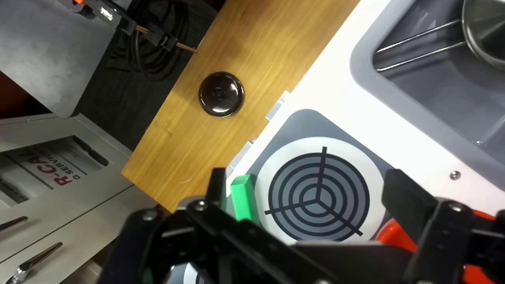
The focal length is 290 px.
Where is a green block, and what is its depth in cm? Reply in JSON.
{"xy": [242, 188], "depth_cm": 25.4}
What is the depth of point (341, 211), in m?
0.263
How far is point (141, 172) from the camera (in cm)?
87.9
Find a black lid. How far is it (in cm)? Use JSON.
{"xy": [221, 90], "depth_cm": 77.6}
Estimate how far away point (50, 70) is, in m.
0.393
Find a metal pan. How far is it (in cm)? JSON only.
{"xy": [481, 22], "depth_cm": 25.7}
